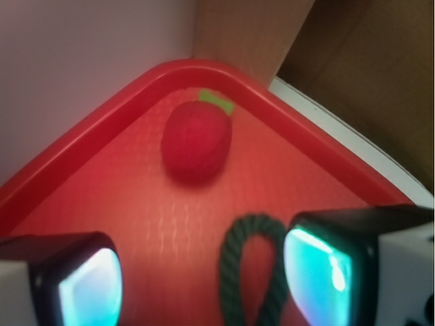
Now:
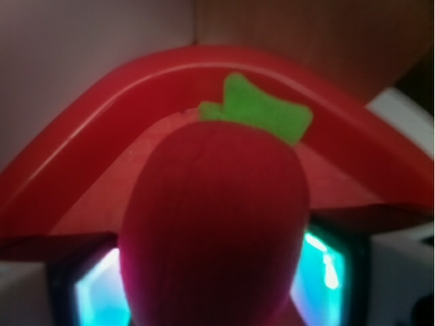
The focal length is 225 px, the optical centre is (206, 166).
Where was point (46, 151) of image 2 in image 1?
[129, 93]
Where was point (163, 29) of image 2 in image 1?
[178, 50]
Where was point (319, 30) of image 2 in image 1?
[244, 56]
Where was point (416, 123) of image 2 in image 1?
[303, 104]
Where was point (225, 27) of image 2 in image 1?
[207, 52]
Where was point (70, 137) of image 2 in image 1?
[139, 89]
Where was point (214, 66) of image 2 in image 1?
[200, 68]
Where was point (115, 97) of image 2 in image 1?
[158, 76]
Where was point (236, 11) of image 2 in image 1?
[212, 45]
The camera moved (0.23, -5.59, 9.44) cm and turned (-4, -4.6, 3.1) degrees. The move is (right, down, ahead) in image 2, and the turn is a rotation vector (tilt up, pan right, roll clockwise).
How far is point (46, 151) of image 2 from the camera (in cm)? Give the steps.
In image 1: (129, 93)
Lens distortion: too large to triangulate
Depth ≈ 6.4 cm
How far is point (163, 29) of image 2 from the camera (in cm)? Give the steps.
In image 1: (178, 50)
Lens distortion: too large to triangulate
Depth ≈ 8.2 cm
